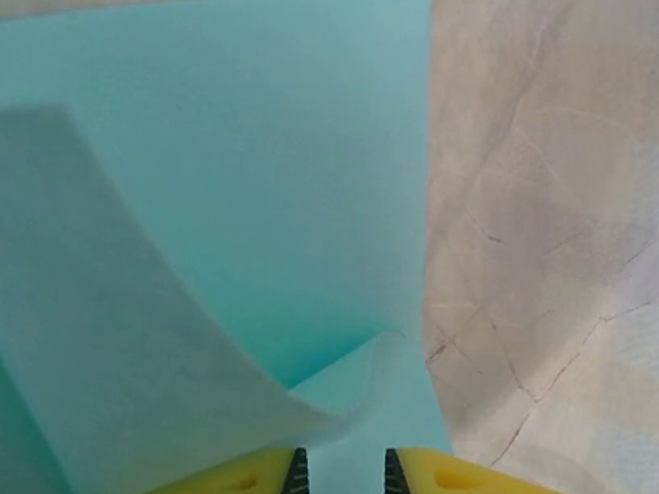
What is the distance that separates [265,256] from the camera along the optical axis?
7.9 centimetres

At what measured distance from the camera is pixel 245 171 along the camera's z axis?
73mm

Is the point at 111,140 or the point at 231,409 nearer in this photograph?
the point at 111,140

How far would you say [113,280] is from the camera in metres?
0.065

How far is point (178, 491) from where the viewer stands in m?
0.074

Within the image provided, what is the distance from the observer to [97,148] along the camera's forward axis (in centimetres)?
6.0

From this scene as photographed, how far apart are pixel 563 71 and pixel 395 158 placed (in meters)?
0.052

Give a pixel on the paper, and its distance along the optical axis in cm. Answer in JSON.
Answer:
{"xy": [237, 142], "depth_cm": 7.1}

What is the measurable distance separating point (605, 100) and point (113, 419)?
0.123 meters

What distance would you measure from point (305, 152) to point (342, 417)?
0.042m

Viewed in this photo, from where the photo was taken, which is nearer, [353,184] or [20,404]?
[20,404]

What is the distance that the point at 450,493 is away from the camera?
2.85 inches

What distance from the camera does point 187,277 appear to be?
7.2 centimetres

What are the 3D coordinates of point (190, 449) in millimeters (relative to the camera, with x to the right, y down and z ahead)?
(-17, 25, 78)

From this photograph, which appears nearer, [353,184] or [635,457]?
[353,184]

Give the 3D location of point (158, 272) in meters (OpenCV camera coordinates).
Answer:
(-0.018, 0.003, 0.069)

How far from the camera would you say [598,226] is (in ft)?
0.520

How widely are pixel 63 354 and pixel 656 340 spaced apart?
0.225 meters
